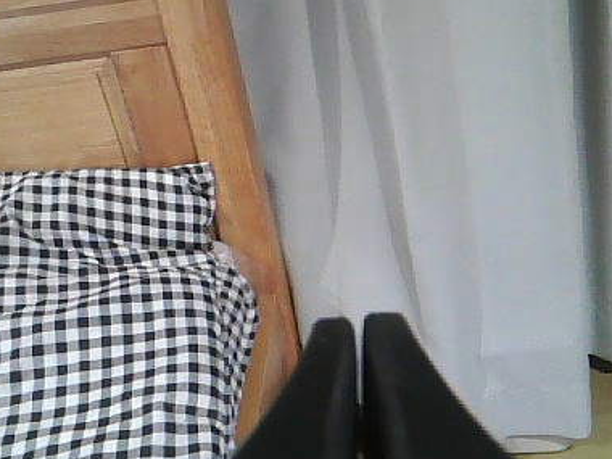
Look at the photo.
depth of the surface at (115, 435): 70.5 centimeters
range to the surface at (36, 110): 92.1 centimeters
true distance the surface at (36, 110) to the surface at (300, 52): 31.7 centimeters
shallower of the surface at (306, 281) and the surface at (413, 97): the surface at (413, 97)
the surface at (293, 355)/the surface at (153, 308) farther from lens: the surface at (293, 355)
the surface at (300, 52) camera depth: 99.3 centimeters
